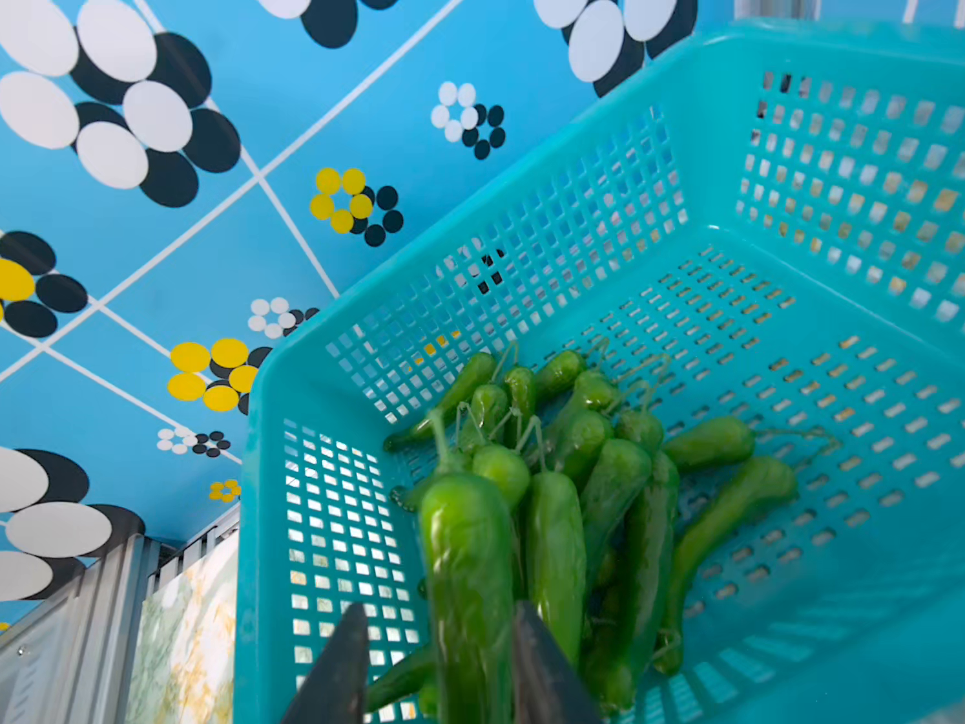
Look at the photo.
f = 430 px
8.6 cm forward along the gripper axis — would that still leave it short of the tilted teal basket at x=790, y=202?
1) Yes
2) No
Answer: 1
to point at the tilted teal basket at x=790, y=202 how must the gripper move in left right and up down
1) right 21.1 cm; up 6.2 cm
2) left 21.1 cm; up 6.2 cm
3) right 21.1 cm; down 6.2 cm
4) left 21.1 cm; down 6.2 cm
Answer: 1
